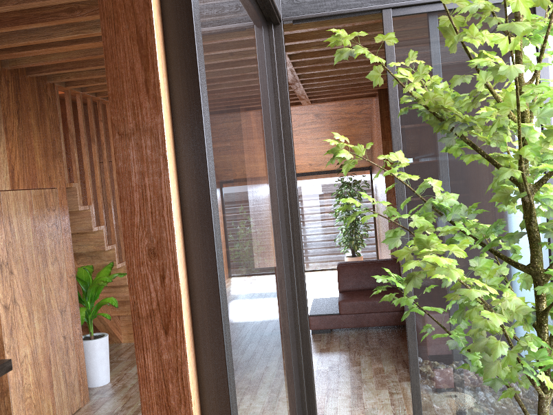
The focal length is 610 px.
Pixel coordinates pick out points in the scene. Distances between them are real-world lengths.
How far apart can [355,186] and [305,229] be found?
1057 millimetres

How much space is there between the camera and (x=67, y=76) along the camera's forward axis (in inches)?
164

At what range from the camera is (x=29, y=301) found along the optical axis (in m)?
3.69

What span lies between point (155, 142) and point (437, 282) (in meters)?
2.35

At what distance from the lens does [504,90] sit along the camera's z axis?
2638mm

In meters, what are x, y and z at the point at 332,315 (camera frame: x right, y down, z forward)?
(0.52, 1.01, 5.71)

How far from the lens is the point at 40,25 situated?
2833 mm

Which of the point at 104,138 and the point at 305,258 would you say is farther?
the point at 305,258

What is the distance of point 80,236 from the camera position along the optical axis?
4941 millimetres

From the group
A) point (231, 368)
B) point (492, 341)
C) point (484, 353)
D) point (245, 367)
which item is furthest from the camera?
point (484, 353)

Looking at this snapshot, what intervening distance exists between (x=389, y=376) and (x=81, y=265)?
106 inches

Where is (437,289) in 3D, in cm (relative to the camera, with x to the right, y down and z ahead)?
(82, 42, 314)

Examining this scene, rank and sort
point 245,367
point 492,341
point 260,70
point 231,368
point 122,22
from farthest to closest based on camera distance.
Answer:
point 260,70 > point 492,341 > point 245,367 > point 231,368 > point 122,22

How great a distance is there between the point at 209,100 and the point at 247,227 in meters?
0.55

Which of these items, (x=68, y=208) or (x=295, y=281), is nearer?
(x=295, y=281)

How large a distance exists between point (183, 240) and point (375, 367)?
376cm

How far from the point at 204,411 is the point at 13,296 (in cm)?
274

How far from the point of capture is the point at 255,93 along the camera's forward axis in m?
2.43

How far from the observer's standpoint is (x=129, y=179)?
3.64ft

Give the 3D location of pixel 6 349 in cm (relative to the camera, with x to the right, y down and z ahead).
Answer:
(-153, 81, 340)

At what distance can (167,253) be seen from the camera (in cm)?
111

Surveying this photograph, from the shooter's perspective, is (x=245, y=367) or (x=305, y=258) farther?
(x=305, y=258)

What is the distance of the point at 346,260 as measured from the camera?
8994 mm
